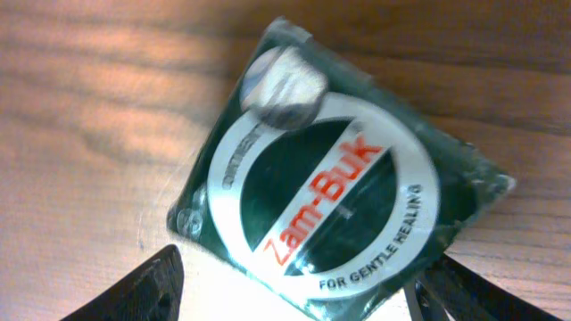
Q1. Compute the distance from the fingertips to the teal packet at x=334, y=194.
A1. 1.7 inches

